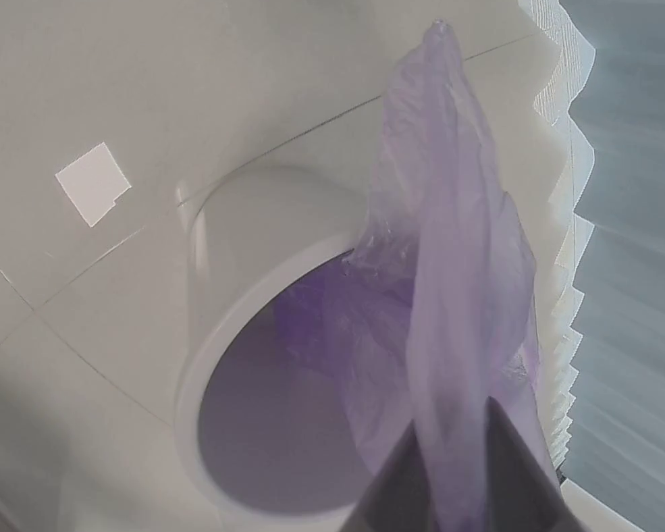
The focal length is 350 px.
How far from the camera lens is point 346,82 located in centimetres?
34.5

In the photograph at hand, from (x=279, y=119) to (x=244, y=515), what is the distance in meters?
0.324

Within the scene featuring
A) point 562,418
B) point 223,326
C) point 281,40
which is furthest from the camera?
point 562,418

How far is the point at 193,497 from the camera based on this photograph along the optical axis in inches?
20.10

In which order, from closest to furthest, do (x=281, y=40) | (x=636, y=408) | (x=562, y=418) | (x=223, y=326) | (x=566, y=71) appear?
(x=223, y=326), (x=281, y=40), (x=566, y=71), (x=636, y=408), (x=562, y=418)

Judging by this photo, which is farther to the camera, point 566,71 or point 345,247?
point 566,71

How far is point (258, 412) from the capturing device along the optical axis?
28.1 cm

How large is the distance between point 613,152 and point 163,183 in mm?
694

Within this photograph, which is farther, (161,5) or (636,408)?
(636,408)

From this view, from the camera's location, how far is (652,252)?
50.5cm

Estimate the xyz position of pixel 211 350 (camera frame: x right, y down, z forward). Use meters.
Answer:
(-0.048, 0.033, 0.140)

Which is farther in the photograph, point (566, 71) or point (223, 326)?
point (566, 71)

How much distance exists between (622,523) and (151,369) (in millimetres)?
2296

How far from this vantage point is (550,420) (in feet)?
3.744

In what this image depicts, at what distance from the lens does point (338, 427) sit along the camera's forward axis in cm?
29.4

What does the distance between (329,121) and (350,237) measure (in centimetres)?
25.3

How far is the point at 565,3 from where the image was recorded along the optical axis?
1.108 feet

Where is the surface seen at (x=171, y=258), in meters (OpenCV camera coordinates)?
(-0.163, -0.004, 0.360)

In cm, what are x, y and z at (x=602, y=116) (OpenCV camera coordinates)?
(41.0, -23.3, 40.0)

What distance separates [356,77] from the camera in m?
0.345

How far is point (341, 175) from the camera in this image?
15.47 inches

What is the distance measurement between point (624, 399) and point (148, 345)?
1163 millimetres

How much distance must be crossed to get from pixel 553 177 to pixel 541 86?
190 mm
